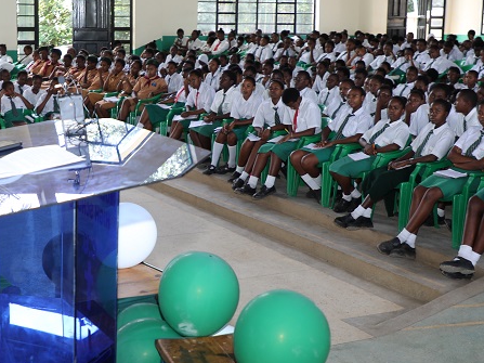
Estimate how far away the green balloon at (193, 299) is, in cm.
236.3
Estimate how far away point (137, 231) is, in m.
2.771
